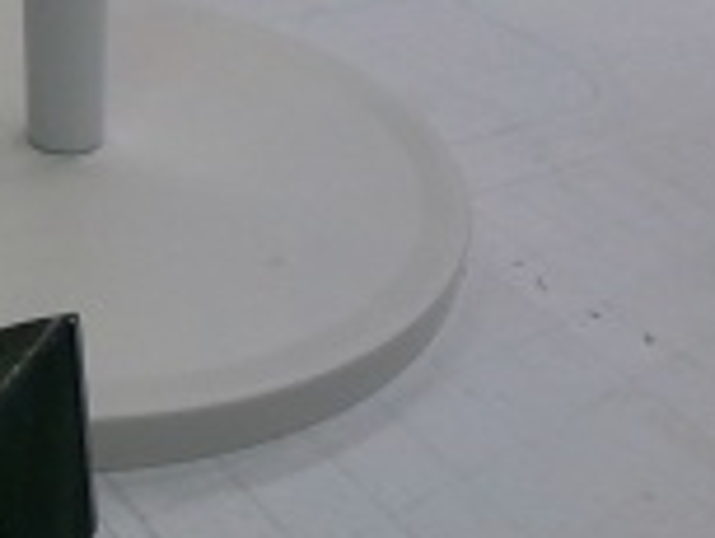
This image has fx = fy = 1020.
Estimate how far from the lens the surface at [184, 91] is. Estimated at 0.304 m.
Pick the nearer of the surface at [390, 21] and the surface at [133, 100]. The surface at [133, 100] is nearer the lens.
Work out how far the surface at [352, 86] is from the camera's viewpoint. Estimated at 0.328 m.
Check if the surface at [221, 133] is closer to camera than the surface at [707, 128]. Yes.
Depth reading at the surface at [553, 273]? 0.281 m or so.
